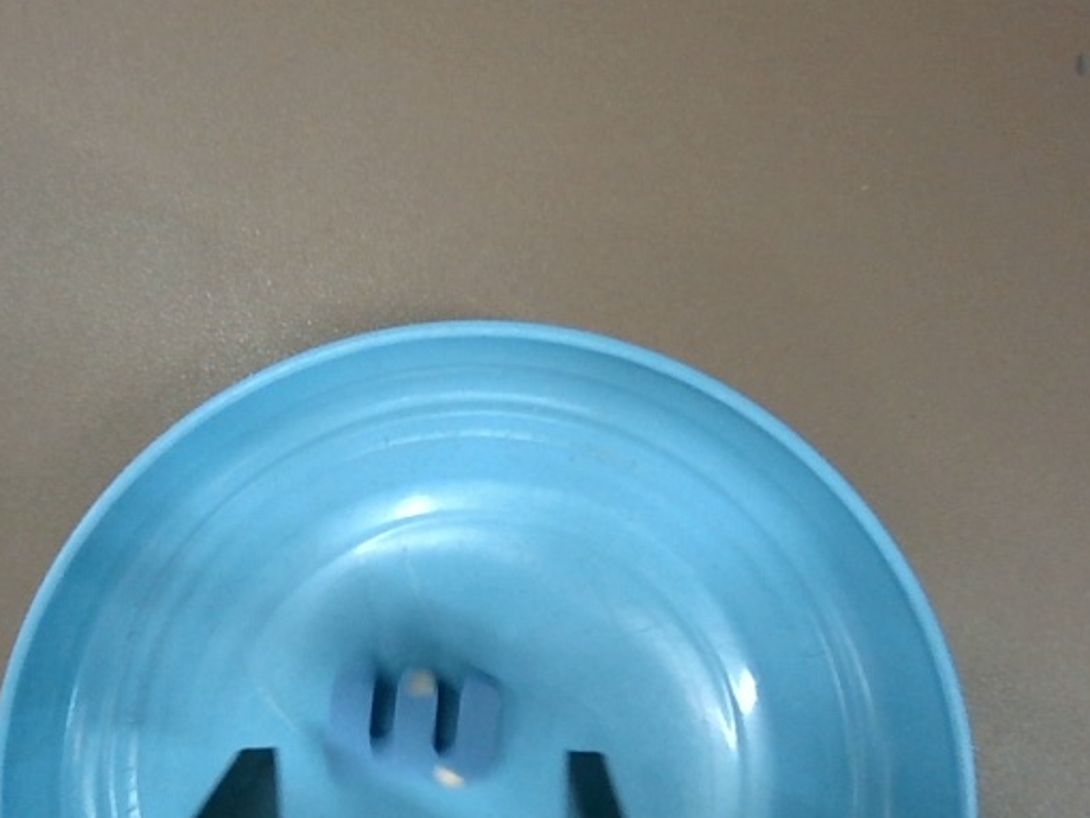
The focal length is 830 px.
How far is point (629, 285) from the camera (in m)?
0.19
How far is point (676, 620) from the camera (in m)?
0.18
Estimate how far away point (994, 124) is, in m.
0.19
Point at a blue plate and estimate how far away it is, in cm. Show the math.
Pixel: (541, 522)
Edge pixels: (11, 667), (952, 667)
Size in pixels = 952 - 11 = 941 px
Real size ≈ 18.8 cm
Distance from the camera = focal length * real size / size in pixels = 830 * 18.8 / 941 = 16.6 cm
